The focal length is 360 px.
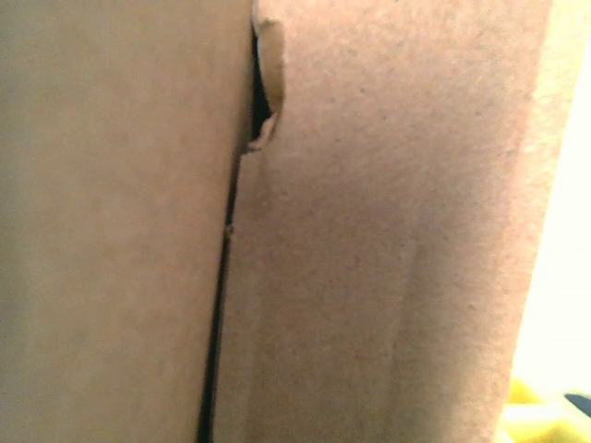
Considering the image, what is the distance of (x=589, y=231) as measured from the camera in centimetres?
16.6

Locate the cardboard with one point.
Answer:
[388, 231]
